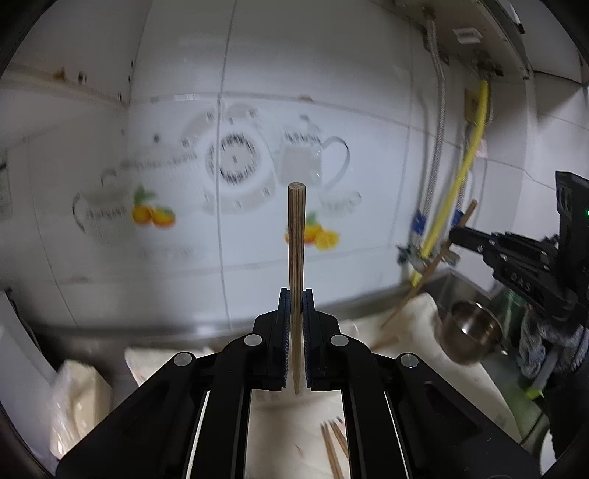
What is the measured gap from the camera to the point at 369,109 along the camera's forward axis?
0.313m

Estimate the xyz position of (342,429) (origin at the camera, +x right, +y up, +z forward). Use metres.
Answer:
(0.079, -0.329, 0.281)

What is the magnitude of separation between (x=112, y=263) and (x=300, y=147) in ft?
1.088

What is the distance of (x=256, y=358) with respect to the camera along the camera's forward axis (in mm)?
70

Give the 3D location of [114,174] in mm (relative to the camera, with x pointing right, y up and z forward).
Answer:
(-239, 83, 218)

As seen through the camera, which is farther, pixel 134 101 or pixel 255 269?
pixel 255 269

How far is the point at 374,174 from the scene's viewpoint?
36.6 centimetres

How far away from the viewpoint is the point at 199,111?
0.233 metres

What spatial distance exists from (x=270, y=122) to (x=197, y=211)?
15.4 cm

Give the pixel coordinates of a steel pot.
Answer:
(469,332)

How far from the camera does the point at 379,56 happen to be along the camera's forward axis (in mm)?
277

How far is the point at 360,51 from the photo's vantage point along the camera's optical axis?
264mm

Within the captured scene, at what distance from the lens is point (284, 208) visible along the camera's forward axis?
0.331 m

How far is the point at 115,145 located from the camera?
0.668 ft

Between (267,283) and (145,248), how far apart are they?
205 mm

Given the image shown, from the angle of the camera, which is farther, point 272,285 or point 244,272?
point 272,285

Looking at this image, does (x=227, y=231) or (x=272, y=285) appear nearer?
(x=227, y=231)

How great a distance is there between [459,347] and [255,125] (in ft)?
1.953
